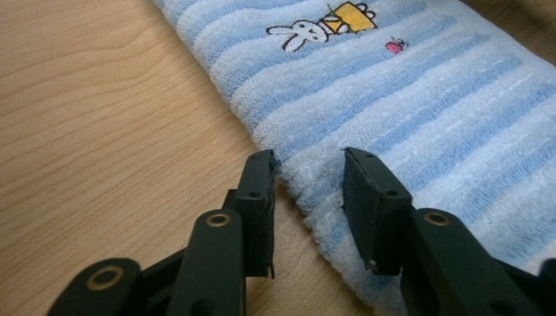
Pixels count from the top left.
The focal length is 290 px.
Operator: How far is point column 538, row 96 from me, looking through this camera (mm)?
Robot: 107 mm.
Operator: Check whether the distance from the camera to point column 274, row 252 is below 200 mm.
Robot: Yes.
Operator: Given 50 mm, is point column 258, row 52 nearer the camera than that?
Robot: No.
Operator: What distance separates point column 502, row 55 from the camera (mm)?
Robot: 120 mm.
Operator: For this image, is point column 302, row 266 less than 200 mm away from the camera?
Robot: Yes.
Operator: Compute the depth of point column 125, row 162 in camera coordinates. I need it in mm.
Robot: 121 mm.
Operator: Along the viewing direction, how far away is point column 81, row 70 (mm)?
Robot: 144 mm.
